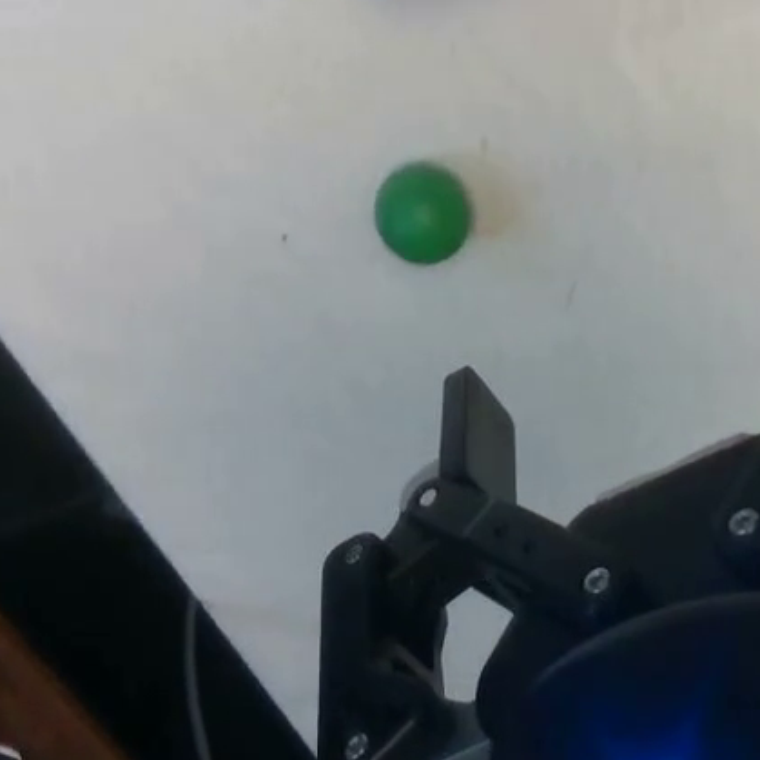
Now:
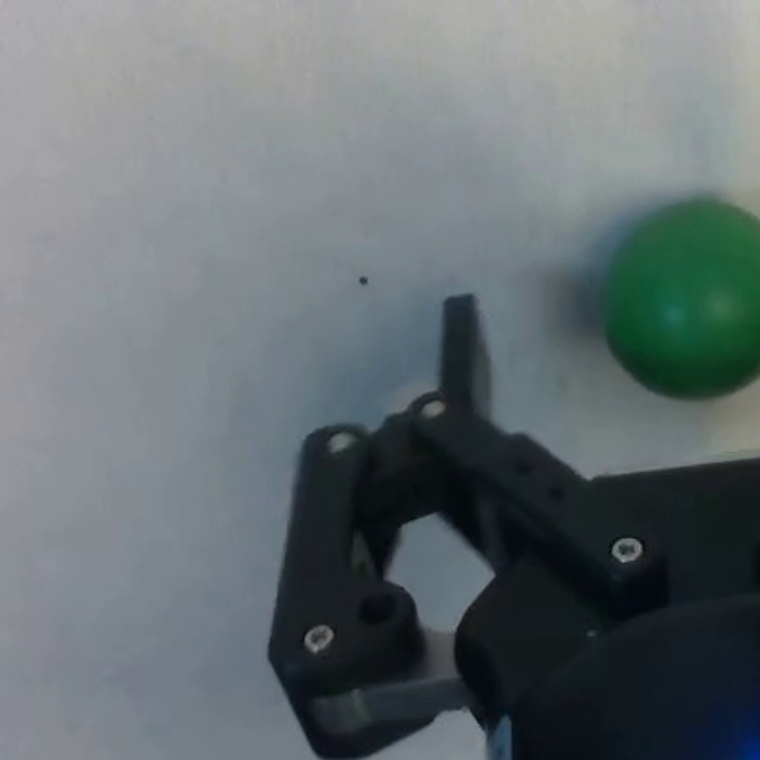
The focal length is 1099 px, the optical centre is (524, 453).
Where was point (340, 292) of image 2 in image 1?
[275, 245]
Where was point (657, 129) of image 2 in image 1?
[386, 126]
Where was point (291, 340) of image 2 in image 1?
[261, 276]
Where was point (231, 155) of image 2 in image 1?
[203, 186]
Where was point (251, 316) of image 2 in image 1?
[239, 267]
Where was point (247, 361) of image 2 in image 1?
[245, 293]
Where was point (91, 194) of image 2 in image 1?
[149, 220]
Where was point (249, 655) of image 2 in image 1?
[307, 479]
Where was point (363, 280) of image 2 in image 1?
[284, 235]
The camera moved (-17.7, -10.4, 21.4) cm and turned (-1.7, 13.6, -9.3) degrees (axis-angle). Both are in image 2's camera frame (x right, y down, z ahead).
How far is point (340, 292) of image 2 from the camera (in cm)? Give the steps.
In image 1: (275, 245)
Lens distortion: small
With the camera's turn undone = (275, 245) rotated by (1.7, -13.6, 9.3) degrees = (23, 128)
Parallax in x = 23 - 340 = -317 px
Pixels from centre = 23 - 524 = -501 px
Depth = (focal length · move right - pixels from centre · move ahead) / parallax = (1099 · (-17.7) - (-501) · 21.4) / (-317) = (-19452.3 - (-10721.4)) / (-317) = -8730.9 / (-317) = 27.5 cm
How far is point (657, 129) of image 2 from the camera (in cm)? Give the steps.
In image 1: (386, 126)
Lens distortion: small
With the camera's turn undone = (386, 126) rotated by (1.7, -13.6, 9.3) degrees = (169, 30)
Parallax in x = 169 - 657 = -488 px
Pixels from centre = 169 - 524 = -355 px
Depth = (focal length · move right - pixels from centre · move ahead) / parallax = (1099 · (-17.7) - (-355) · 21.4) / (-488) = (-19452.3 - (-7597)) / (-488) = -11855.3 / (-488) = 24.3 cm
